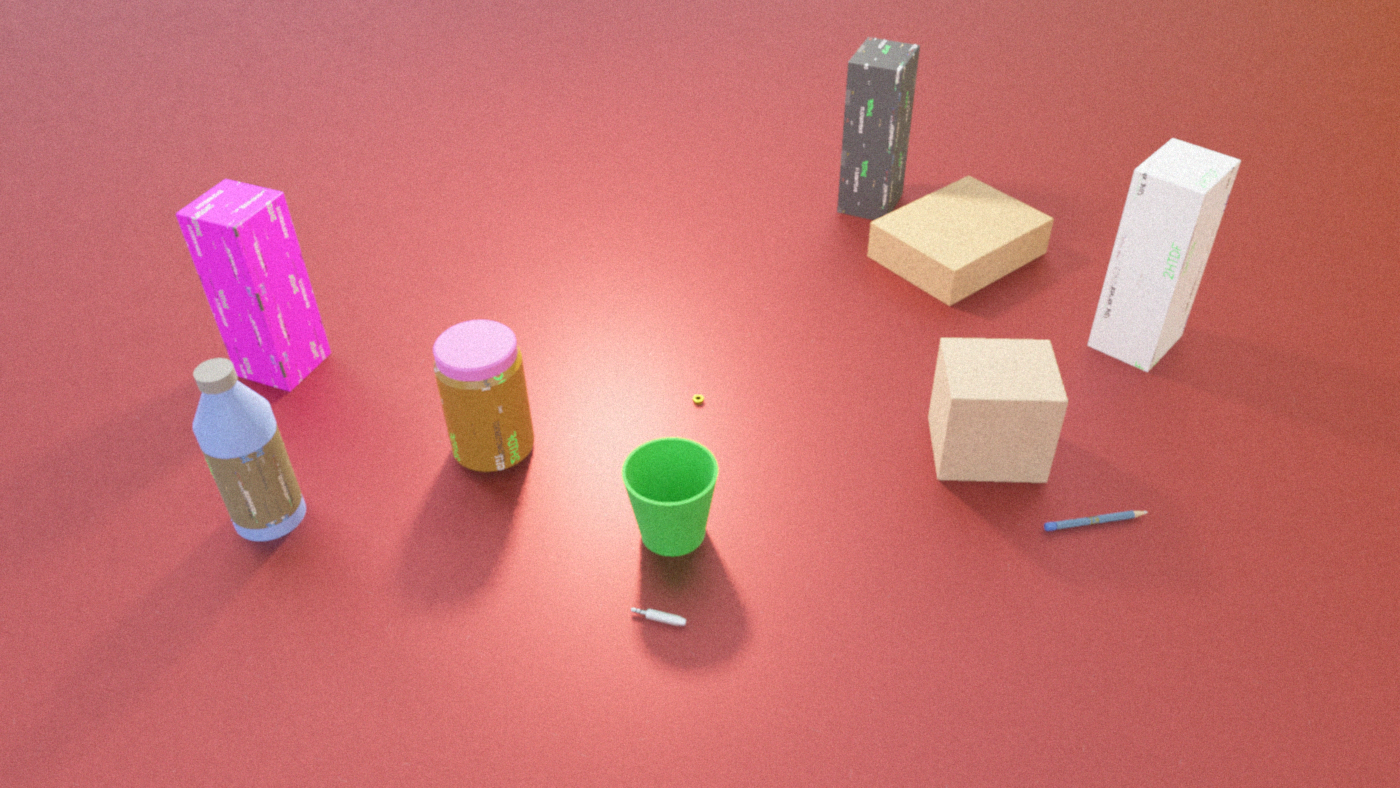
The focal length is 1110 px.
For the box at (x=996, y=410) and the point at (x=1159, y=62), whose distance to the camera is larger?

Farther: the point at (x=1159, y=62)

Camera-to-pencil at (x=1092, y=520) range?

Its depth is about 0.96 m.

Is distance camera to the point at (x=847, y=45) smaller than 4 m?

Yes

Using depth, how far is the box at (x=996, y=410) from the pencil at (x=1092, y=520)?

My estimate is 0.13 m.

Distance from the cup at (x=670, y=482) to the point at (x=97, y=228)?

0.86 m or so.

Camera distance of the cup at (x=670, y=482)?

The camera is 0.97 m from the cup at (x=670, y=482).

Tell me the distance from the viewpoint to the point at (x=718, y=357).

It's about 1.15 m away.

